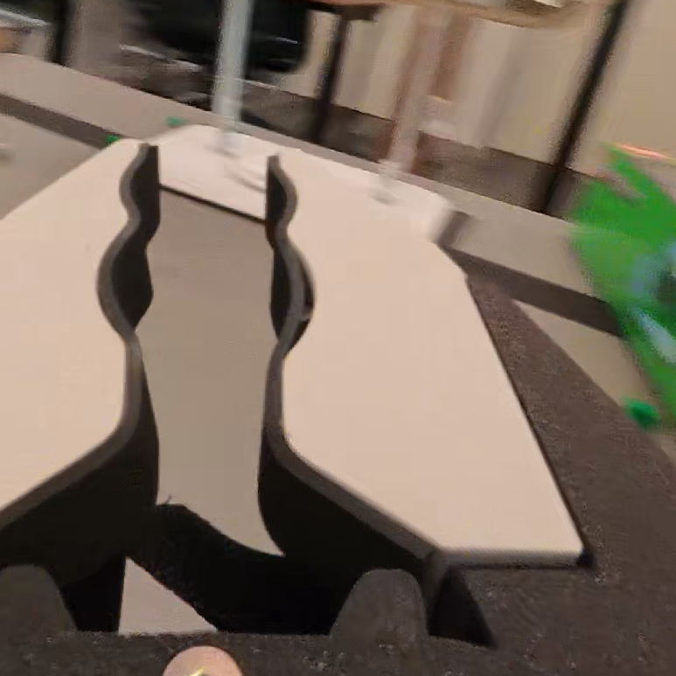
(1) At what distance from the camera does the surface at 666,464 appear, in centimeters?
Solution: 8.1 centimeters.
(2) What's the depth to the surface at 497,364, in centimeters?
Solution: 8.8 centimeters.
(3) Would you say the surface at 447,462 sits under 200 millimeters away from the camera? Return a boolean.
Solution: True
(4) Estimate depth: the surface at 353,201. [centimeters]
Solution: 10.9 centimeters.
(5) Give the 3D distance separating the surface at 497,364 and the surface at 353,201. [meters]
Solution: 0.036 meters.
